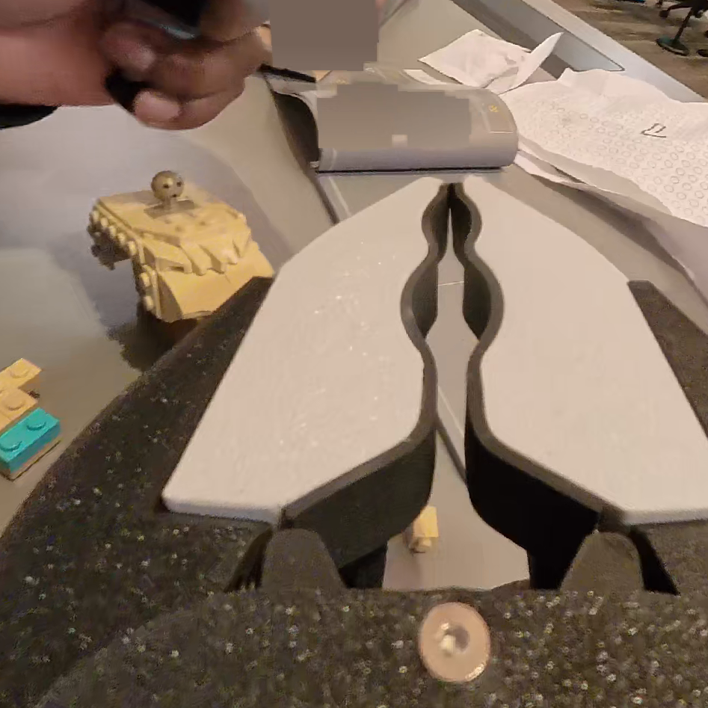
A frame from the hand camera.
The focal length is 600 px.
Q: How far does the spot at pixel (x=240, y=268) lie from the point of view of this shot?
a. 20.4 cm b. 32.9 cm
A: a
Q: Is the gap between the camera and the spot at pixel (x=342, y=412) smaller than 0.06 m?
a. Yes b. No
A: b
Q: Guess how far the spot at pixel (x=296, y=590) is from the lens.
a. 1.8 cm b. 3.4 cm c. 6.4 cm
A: c
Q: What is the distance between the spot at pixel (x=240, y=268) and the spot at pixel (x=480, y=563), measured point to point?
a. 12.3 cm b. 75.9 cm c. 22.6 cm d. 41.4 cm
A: a
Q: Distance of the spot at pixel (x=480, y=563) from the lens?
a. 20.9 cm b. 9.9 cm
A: a
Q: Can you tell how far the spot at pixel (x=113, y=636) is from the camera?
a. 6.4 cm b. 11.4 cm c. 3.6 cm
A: a
